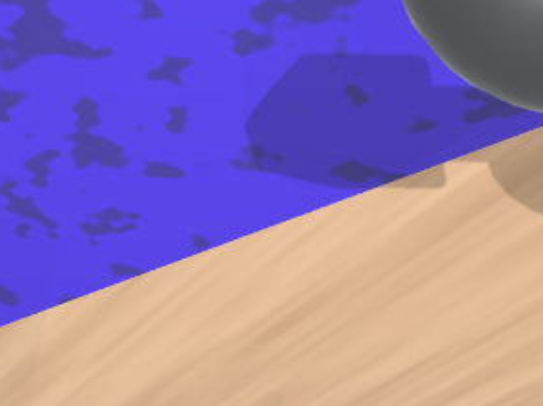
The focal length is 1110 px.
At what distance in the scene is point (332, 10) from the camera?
0.164 m

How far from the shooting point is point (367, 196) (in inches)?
7.93

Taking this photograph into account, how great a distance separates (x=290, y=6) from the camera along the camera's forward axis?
16.4 cm

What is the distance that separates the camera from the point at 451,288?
22.4 cm

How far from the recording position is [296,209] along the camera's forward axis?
206 mm

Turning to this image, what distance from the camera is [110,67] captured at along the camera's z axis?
0.179 meters

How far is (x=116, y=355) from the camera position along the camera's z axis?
25.7 cm
